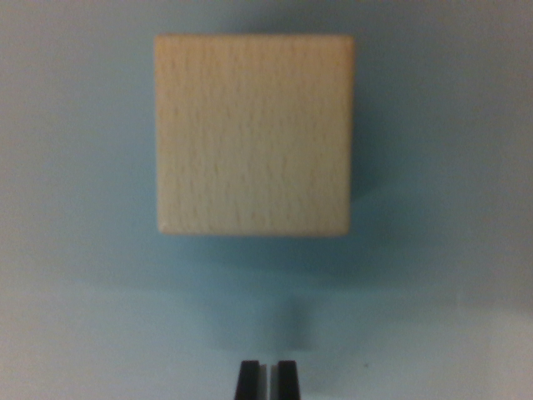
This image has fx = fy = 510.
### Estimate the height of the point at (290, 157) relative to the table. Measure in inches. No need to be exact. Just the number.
2

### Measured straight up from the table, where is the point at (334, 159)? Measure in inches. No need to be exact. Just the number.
2

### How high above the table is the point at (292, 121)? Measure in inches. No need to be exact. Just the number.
2

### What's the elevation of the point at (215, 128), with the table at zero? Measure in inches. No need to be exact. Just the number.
2

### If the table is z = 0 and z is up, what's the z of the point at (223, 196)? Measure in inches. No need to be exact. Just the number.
2

